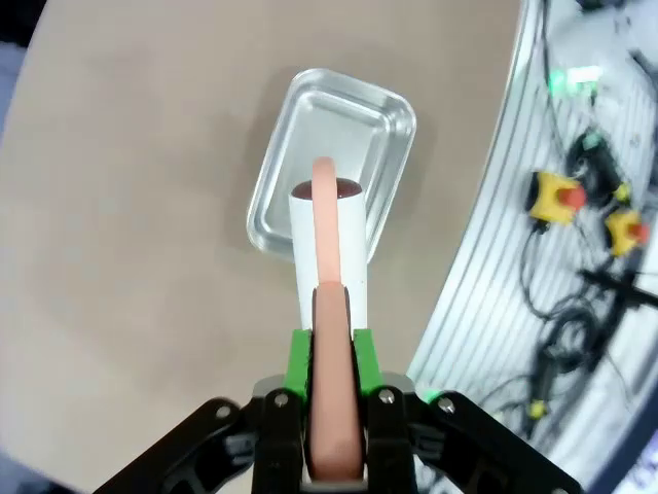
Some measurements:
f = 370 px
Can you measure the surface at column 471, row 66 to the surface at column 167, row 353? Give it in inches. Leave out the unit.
20.0
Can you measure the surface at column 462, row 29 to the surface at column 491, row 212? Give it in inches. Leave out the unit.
12.5
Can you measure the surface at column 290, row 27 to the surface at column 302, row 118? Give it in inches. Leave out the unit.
4.2
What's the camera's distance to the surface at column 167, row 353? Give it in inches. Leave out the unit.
16.3
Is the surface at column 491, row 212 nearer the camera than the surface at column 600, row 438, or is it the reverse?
surface at column 491, row 212
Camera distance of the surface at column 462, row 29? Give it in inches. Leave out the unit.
14.9
